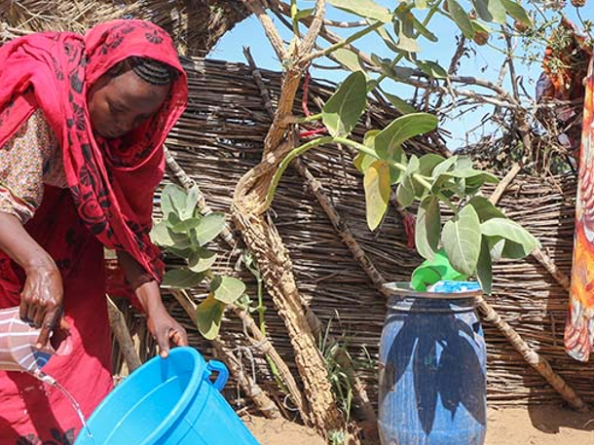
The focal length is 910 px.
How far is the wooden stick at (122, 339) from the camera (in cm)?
390.0
